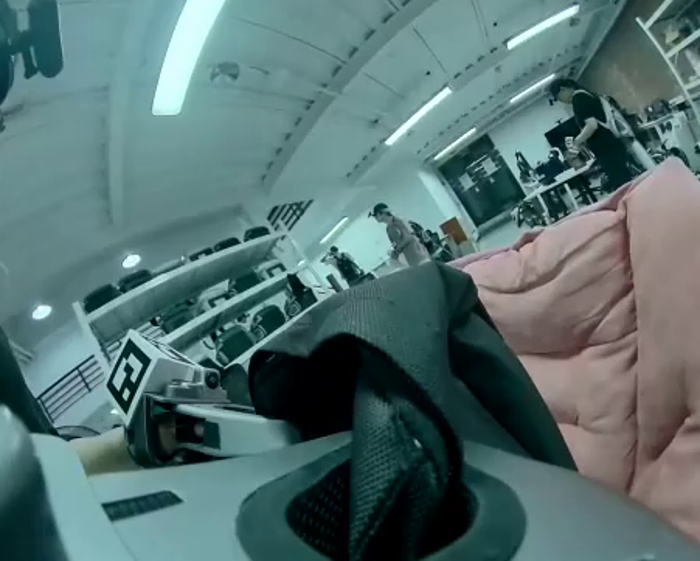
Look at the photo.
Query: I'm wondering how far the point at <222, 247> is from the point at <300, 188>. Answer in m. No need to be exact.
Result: 2.0 meters.
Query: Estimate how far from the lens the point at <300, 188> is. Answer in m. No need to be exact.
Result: 3.9 meters.
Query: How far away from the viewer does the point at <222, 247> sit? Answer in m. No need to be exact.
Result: 2.3 meters.
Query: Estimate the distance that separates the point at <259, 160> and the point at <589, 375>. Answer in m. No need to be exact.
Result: 3.6 meters.
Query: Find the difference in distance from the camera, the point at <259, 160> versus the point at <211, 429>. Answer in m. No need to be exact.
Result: 2.8 meters.
